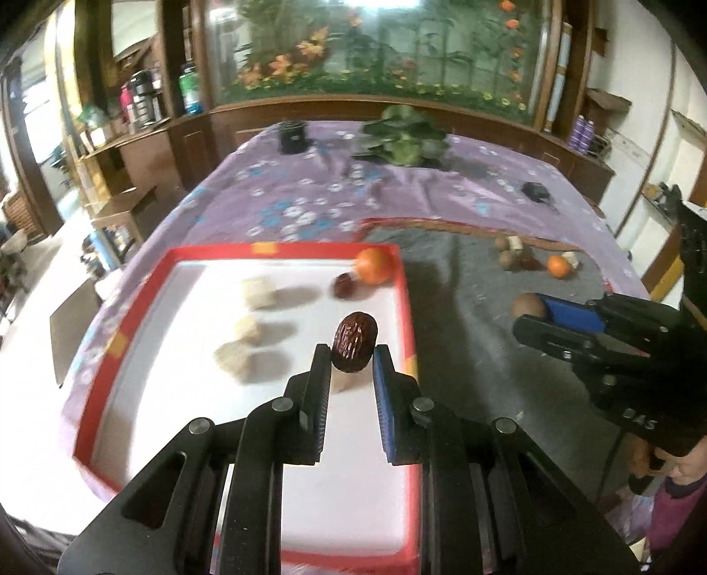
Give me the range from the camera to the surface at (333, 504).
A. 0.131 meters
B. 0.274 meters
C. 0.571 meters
A.
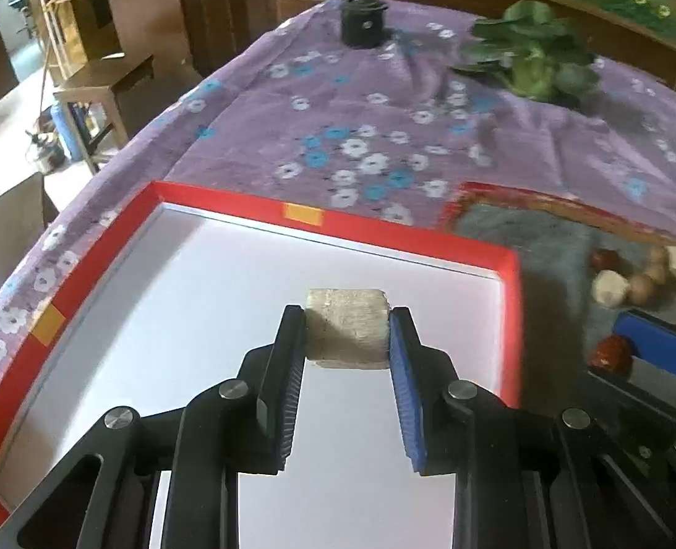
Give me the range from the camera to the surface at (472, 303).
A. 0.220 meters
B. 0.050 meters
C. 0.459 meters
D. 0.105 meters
A.
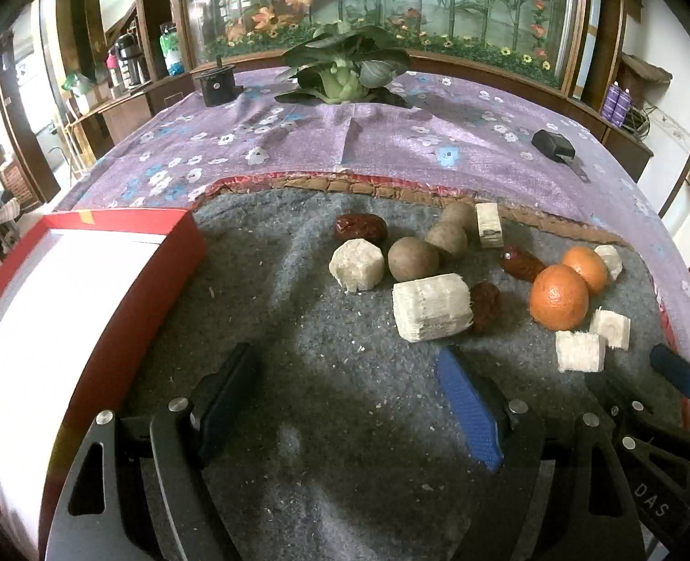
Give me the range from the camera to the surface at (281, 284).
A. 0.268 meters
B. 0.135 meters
B.
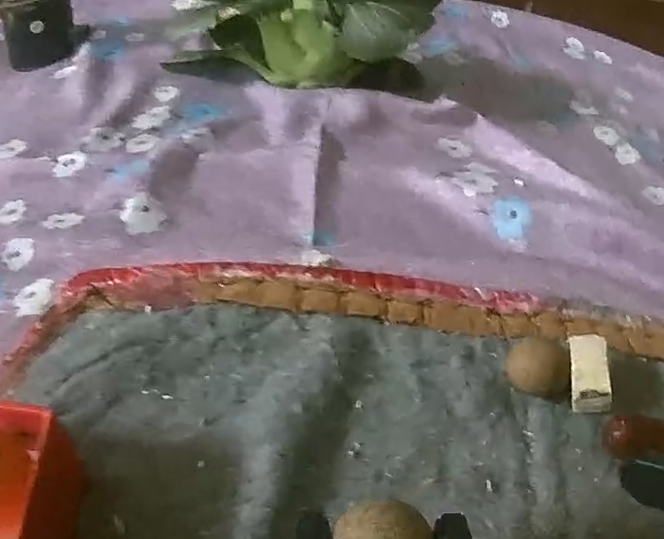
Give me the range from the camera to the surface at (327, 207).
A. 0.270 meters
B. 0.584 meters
A.
